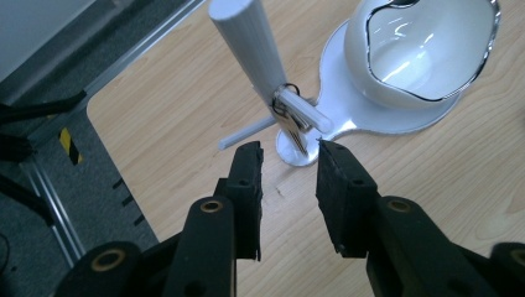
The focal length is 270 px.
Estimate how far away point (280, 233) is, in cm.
32.6
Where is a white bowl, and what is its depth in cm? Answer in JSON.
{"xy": [417, 41], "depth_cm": 31.6}
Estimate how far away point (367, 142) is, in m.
0.33
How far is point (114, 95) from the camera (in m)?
0.41
